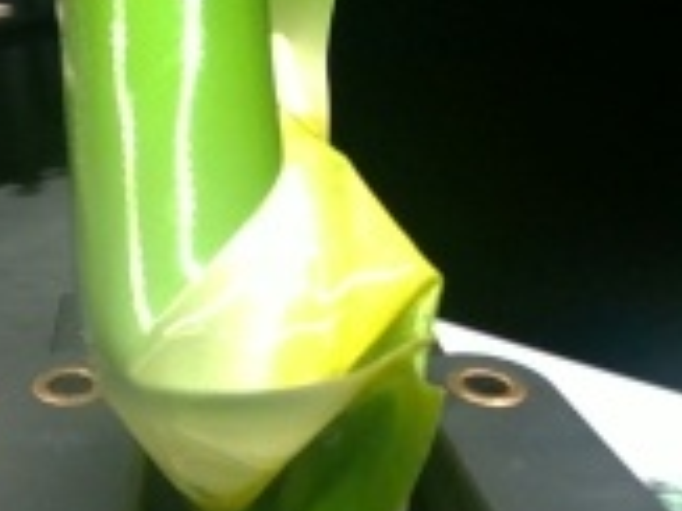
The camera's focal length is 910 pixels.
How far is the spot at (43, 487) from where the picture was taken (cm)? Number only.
6.6
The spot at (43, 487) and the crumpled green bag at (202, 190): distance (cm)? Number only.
2.6
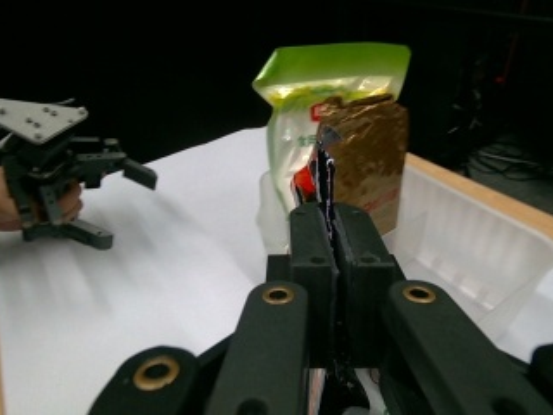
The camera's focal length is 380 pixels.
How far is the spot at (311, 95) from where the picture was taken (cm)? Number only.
34.4
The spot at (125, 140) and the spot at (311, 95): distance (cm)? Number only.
102.9
